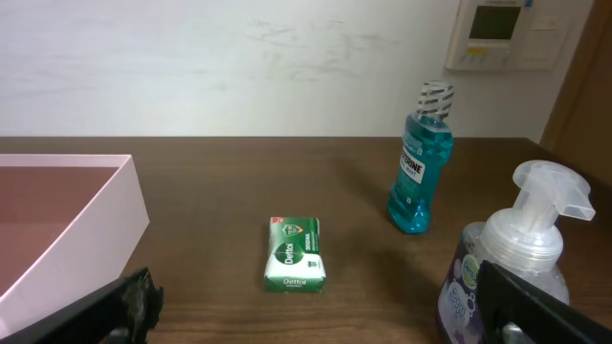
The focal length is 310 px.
(1) First claim: the wall thermostat at 498,33 is nearer the camera than the green soap packet at 294,273. Second claim: the green soap packet at 294,273 is nearer the camera than the wall thermostat at 498,33. Which is true, the first claim or the second claim?
Solution: The second claim
(2) Compared with the wall thermostat at 498,33, which side edge of the frame is the green soap packet at 294,273 closer to, left or right?
Solution: Left
(3) If the camera were focused on the green soap packet at 294,273, would switching to the wall thermostat at 498,33 mean focusing nearer?
Solution: No
(4) To slide the green soap packet at 294,273 until it touches the teal mouthwash bottle at 427,137, which way, right or left, must the green soap packet at 294,273 be pushed as seen in the image?
Solution: Right
